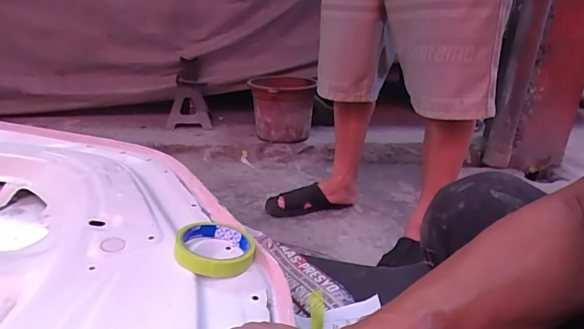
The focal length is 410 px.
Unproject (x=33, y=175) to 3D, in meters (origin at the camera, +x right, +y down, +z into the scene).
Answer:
(-0.468, 0.020, 0.734)

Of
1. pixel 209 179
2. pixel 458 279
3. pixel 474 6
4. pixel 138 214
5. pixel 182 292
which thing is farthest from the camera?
pixel 209 179

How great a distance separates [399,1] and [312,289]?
59.3 cm

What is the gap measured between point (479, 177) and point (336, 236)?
2.211 feet

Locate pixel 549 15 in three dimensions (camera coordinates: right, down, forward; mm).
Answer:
(889, -512, 1399)

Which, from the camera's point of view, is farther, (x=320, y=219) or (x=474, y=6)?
(x=320, y=219)

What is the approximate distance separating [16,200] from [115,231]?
0.323 m

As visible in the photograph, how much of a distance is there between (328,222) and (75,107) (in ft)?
4.513

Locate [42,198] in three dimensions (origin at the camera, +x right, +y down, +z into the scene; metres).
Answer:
(-0.421, 0.058, 0.686)

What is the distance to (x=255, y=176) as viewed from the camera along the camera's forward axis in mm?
1405

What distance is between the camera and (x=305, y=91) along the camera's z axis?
61.01 inches

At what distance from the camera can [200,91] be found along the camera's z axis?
5.741ft

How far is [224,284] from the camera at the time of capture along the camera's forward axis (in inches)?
17.57

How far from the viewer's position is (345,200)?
1200 mm

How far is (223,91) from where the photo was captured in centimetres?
178.3

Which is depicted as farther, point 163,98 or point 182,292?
point 163,98

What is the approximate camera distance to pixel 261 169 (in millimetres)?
1469

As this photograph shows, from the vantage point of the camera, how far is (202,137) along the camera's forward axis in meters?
1.640

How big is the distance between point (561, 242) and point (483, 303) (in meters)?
0.072

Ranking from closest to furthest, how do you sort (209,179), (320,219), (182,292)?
(182,292) < (320,219) < (209,179)

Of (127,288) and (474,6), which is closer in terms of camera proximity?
(127,288)

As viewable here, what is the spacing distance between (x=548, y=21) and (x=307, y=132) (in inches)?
36.93

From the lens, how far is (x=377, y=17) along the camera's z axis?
2.955 feet
